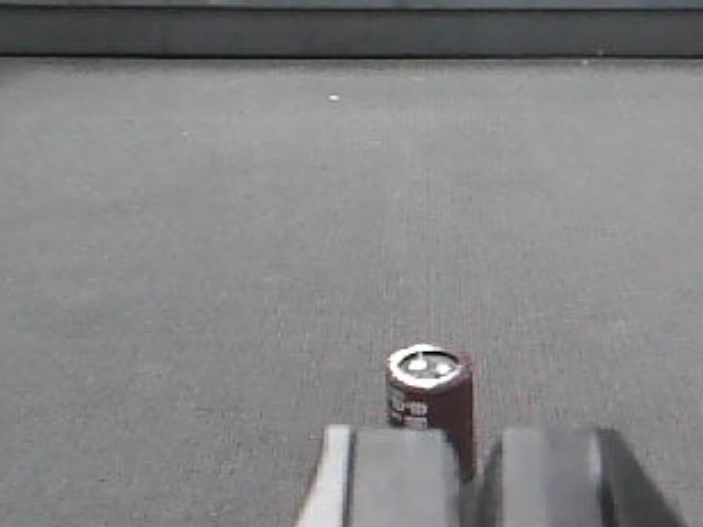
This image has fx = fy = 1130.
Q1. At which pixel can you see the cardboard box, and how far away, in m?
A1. This image doesn't seem to have a cardboard box in it.

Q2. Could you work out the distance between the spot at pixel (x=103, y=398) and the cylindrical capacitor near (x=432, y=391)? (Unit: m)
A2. 0.152 meters

